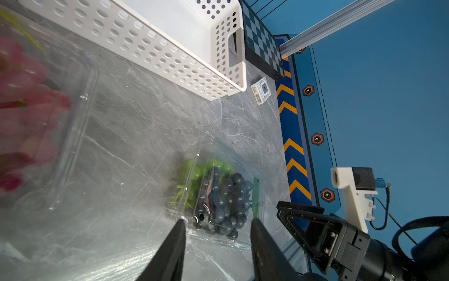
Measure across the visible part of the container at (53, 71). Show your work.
Actual span ~ 17.2 cm
Edges: (49, 30), (49, 210)
Apparent span = 210 - 30 = 180 px
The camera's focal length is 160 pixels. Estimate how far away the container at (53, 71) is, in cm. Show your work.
Distance = focal length * actual span / apparent span = 160 * 17.2 / 180 = 15.3 cm
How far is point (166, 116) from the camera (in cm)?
25.4
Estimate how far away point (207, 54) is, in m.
0.36
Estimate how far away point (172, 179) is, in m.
0.24
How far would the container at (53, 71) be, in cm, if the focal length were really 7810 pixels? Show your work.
Distance = focal length * actual span / apparent span = 7810 * 17.2 / 180 = 746.3 cm
